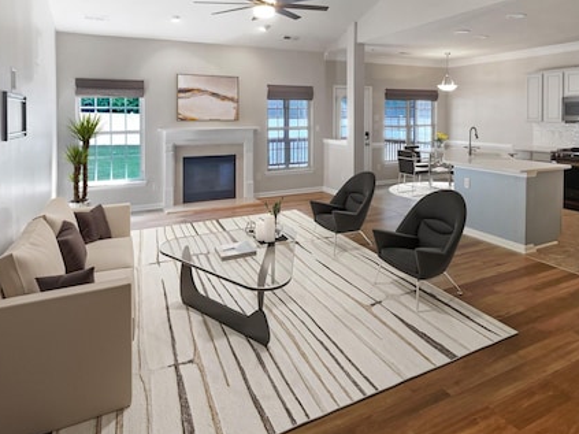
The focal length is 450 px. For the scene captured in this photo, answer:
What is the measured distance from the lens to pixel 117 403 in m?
2.35

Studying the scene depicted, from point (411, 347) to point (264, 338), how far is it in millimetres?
960

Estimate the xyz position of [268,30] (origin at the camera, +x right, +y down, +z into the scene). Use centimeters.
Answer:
(-31, -303, 740)

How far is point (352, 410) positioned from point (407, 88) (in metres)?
8.92

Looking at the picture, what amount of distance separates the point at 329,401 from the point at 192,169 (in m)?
6.18

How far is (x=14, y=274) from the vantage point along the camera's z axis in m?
2.24

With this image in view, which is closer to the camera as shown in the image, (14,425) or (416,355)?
(14,425)

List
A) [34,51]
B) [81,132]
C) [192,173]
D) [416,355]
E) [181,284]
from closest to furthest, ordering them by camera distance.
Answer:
[416,355] → [181,284] → [34,51] → [81,132] → [192,173]

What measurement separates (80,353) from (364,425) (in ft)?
4.59

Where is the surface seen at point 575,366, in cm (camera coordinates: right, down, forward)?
(173, 90, 256)

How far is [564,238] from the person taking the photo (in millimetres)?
5207

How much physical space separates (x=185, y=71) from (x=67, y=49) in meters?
1.72

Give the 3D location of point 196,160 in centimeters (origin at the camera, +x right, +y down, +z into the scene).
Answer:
(-159, -97, 800)

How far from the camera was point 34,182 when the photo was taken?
4.64 meters

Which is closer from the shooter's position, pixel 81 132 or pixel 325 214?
pixel 325 214

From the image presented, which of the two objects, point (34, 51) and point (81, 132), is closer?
point (34, 51)

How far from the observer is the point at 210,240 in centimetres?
385

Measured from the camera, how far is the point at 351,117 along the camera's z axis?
718 cm

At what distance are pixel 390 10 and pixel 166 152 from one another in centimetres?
415

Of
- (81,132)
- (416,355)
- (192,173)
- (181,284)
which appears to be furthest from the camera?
(192,173)

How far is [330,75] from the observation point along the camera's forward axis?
30.0ft

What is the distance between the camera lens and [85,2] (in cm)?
593

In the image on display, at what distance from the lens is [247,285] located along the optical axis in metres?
2.80
